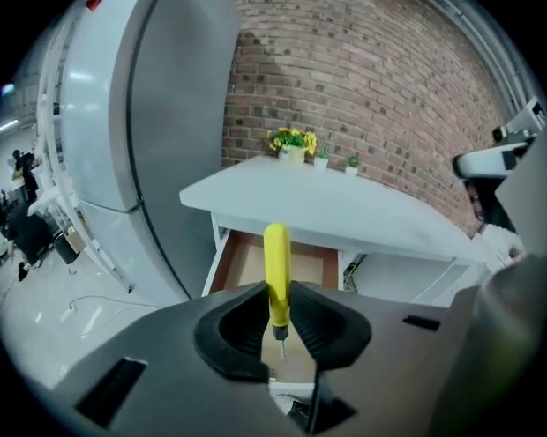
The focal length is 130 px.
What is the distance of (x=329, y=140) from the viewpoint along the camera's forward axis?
59.0 centimetres

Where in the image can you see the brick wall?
[390,100]

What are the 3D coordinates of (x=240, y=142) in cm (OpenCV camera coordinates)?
(-17.8, -40.9, 64.5)

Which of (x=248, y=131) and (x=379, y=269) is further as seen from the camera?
(x=379, y=269)

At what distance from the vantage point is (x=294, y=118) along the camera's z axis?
55.7 cm

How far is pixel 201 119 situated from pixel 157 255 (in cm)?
48.1

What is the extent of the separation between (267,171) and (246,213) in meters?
0.242

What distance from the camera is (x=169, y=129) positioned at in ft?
0.873

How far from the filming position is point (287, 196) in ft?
0.783

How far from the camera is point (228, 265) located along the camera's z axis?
1.135 feet

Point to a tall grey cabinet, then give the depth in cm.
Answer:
(165, 127), 24.8 cm

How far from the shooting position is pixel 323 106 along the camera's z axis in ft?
1.659

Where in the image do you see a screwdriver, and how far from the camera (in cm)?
(275, 275), 10.2 cm

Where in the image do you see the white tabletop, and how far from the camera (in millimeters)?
(346, 210), 236 millimeters

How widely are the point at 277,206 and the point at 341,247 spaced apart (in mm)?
157

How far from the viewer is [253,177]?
30.8 cm

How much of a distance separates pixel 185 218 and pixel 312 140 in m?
0.605

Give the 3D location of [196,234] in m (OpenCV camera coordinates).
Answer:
(-0.336, 0.071, 0.532)

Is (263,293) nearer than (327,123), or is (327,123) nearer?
(263,293)

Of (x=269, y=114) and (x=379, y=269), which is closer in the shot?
(x=269, y=114)

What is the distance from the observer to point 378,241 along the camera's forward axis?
169 millimetres

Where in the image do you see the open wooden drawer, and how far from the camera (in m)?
(246, 262), 0.379 m
